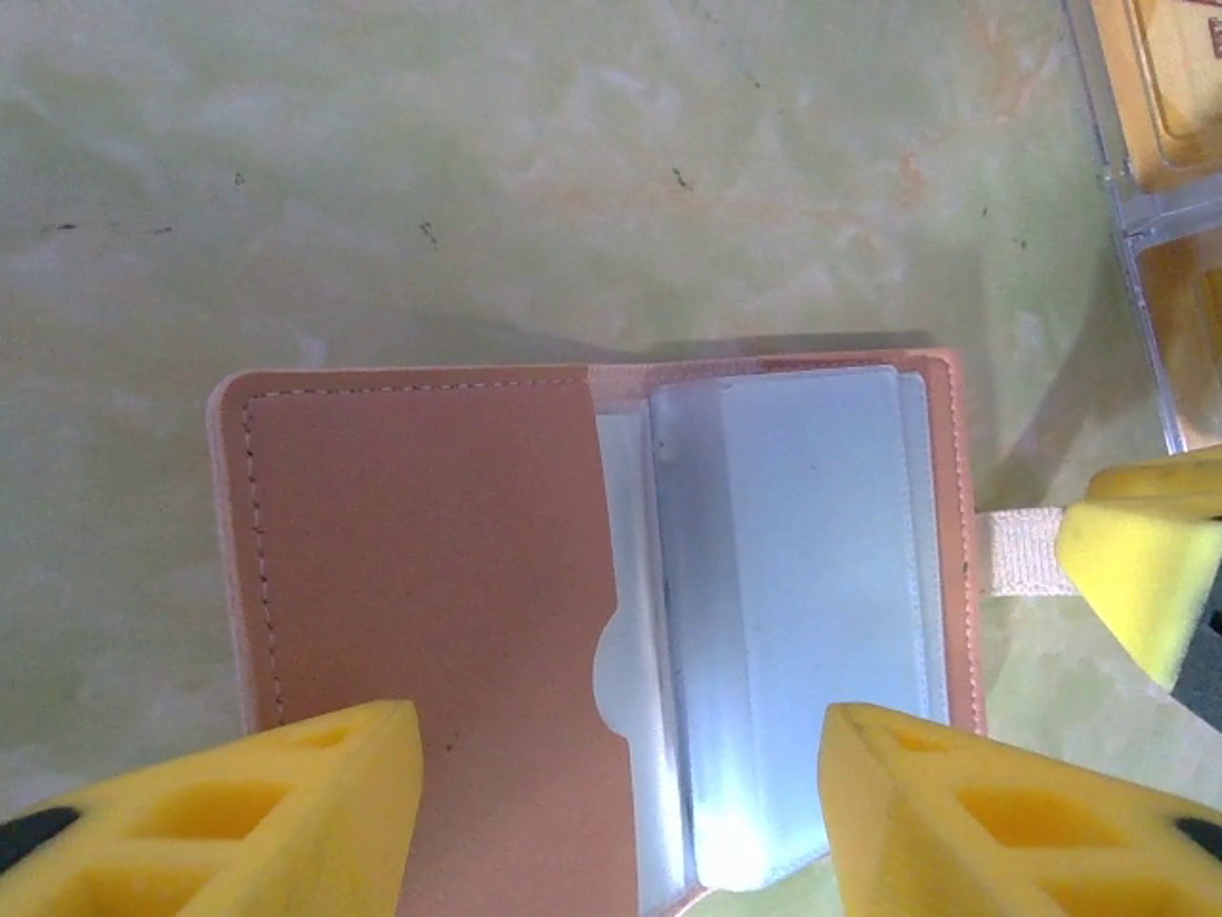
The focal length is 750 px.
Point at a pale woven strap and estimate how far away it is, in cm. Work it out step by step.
Location: (1016, 535)
Edges: (1023, 511), (1029, 594)
Size in pixels = sqrt((1029 - 1023)**2 + (594 - 511)**2) = 83 px
True size ~ 2.0 cm
Depth = focal length * true size / size in pixels = 750 * 2.0 / 83 = 18.1 cm
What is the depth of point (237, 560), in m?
0.091
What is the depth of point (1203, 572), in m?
0.135
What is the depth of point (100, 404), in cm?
10.5
